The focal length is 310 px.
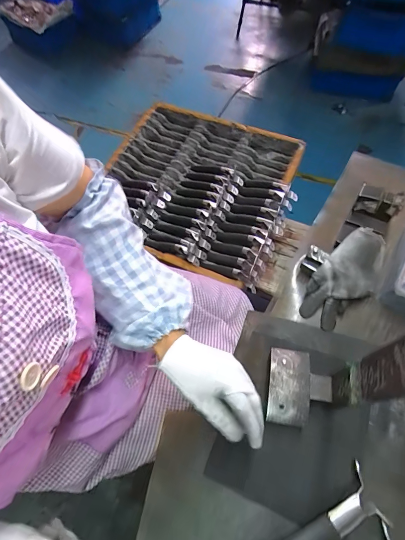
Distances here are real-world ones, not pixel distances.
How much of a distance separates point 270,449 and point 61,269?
351mm

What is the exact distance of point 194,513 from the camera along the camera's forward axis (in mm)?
385

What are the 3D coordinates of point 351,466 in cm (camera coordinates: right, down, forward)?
(18.5, 24.6, 38.9)

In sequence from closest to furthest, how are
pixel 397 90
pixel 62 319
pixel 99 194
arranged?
pixel 62 319, pixel 99 194, pixel 397 90

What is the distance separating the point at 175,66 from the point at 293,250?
179.9cm

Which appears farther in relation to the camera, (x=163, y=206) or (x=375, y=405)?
(x=163, y=206)

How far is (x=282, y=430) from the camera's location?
1.388 ft

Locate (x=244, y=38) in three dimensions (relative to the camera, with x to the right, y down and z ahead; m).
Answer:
(0.309, -1.728, 2.317)

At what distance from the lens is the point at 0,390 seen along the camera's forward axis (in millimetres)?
200

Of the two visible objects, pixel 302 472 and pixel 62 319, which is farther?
pixel 302 472

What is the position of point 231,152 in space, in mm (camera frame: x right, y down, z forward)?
(92, -380, 1006)

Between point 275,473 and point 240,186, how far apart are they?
0.730m

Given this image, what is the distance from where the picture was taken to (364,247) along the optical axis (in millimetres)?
465

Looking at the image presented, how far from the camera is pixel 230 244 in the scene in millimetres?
837

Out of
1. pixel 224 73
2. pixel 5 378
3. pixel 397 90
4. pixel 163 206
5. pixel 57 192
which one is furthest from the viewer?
pixel 224 73

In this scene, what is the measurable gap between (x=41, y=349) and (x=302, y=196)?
1661 mm

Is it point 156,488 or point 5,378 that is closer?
point 5,378

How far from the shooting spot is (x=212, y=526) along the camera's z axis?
1.236 feet

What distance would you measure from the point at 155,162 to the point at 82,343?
32.43 inches

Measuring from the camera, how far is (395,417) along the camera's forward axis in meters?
0.416

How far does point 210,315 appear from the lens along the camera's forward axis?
23.07 inches

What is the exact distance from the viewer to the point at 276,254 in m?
0.998

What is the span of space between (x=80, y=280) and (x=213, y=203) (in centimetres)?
61.6
